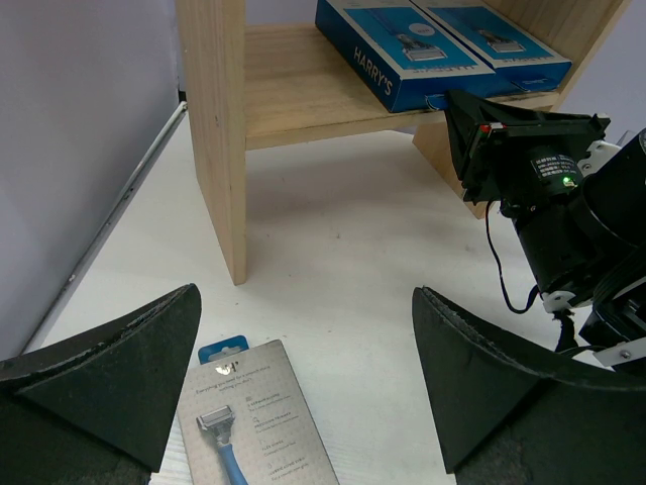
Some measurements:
Q1. At what distance from the camera does the spot at (532, 104) appear? Tell me briefly.
A1. The range from the camera to the spot at (532, 104) is 43.8 centimeters.

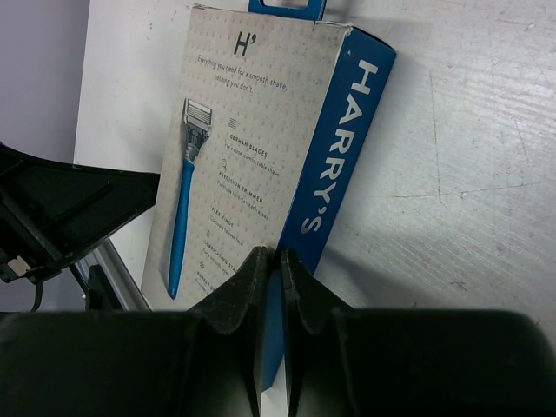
Q2. At what distance from the camera does the spot at (204, 105) appear? Tell me briefly.
A2. The range from the camera to the spot at (204, 105) is 17.5 centimeters.

